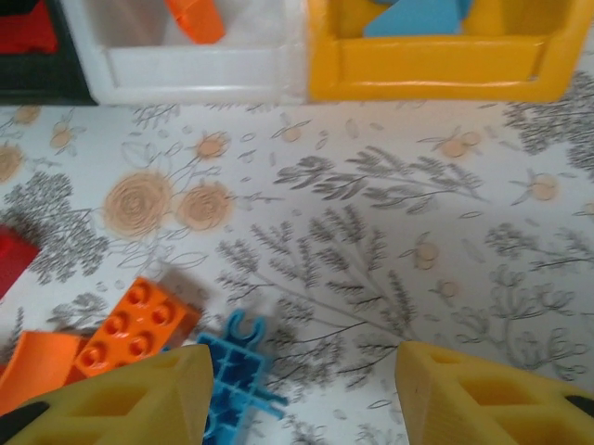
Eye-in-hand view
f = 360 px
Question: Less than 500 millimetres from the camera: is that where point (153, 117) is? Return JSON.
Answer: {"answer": true}

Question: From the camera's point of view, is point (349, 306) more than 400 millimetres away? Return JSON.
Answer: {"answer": false}

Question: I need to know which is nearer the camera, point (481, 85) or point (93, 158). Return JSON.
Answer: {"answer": "point (481, 85)"}

